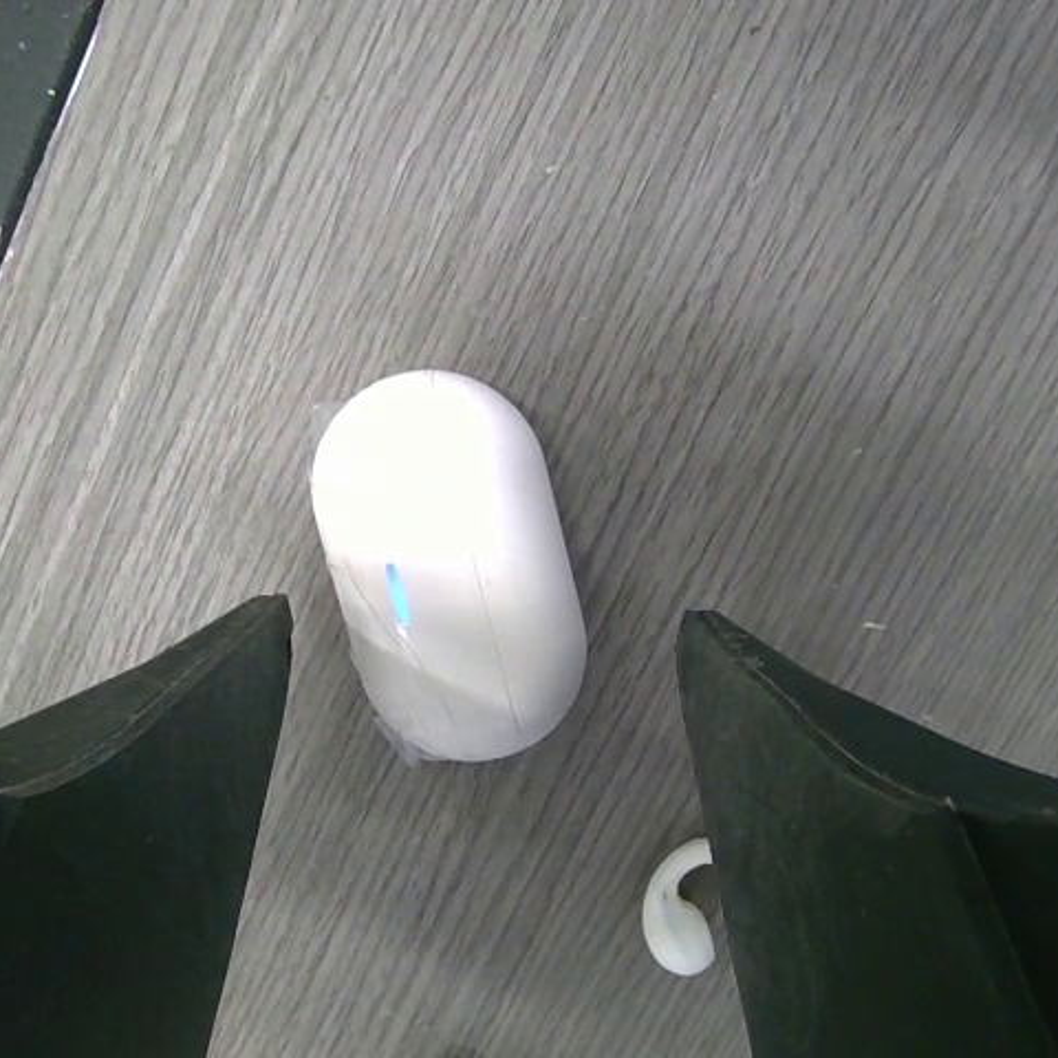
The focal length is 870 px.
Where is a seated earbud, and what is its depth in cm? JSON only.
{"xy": [675, 926], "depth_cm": 16.2}
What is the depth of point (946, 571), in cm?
15.9
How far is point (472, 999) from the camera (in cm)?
17.3
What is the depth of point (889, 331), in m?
0.154
